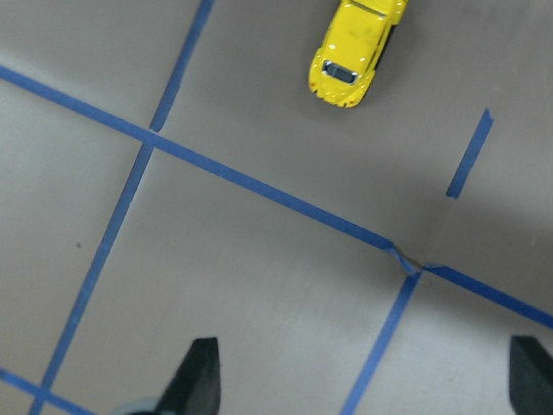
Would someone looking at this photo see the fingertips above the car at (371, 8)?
no

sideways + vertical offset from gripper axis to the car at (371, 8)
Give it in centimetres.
right: 1.9 / up: 15.8

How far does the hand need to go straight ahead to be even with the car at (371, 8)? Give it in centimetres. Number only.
20.9

